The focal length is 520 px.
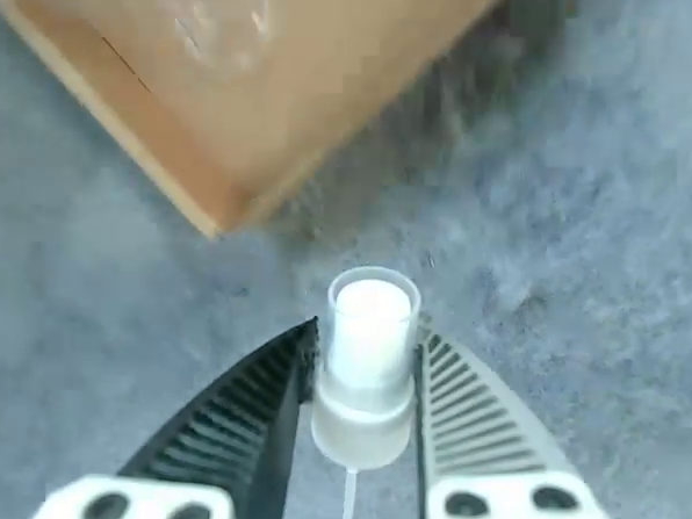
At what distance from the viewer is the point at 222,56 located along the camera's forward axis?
19.6 cm

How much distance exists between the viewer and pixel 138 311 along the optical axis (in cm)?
22.5

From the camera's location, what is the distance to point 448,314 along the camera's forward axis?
208mm

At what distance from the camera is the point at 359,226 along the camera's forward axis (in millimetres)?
205

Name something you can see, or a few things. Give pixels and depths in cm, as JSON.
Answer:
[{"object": "cardboard box", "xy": [262, 86], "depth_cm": 19.7}]

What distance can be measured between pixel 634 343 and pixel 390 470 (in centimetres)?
11.0

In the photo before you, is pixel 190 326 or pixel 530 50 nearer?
pixel 530 50

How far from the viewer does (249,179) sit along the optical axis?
0.673 ft

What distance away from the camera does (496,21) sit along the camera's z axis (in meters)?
0.182

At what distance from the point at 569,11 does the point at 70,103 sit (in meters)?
0.189

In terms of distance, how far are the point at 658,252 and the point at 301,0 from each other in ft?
0.518

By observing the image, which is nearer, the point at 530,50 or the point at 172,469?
the point at 172,469

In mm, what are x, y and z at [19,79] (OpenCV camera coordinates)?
(-131, -72, 209)

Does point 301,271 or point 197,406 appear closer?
point 197,406

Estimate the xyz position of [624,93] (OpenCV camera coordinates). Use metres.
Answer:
(0.096, -0.057, 0.182)

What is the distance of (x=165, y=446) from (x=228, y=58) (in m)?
0.151

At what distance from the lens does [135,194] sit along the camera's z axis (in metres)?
0.214

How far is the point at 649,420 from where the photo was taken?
0.206m
